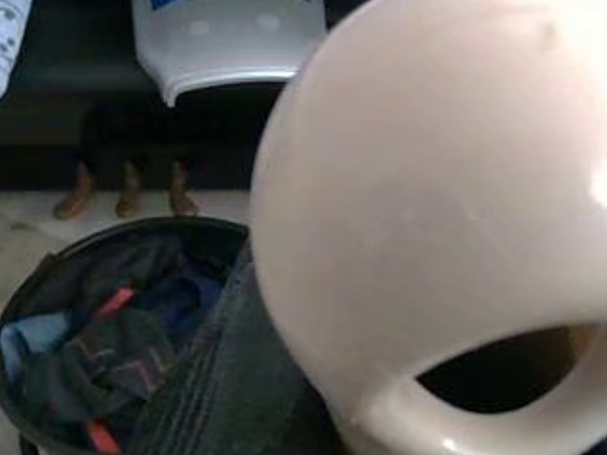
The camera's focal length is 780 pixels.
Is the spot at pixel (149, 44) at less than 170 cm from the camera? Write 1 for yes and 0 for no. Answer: 1
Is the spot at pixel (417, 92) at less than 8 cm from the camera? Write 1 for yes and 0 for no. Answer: 1
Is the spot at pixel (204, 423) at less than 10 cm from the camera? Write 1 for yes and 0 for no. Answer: 1
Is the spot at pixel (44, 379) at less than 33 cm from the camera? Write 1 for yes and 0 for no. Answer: 0
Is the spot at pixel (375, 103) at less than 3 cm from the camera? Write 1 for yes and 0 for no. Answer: 0
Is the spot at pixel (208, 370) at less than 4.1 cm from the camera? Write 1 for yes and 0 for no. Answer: 0
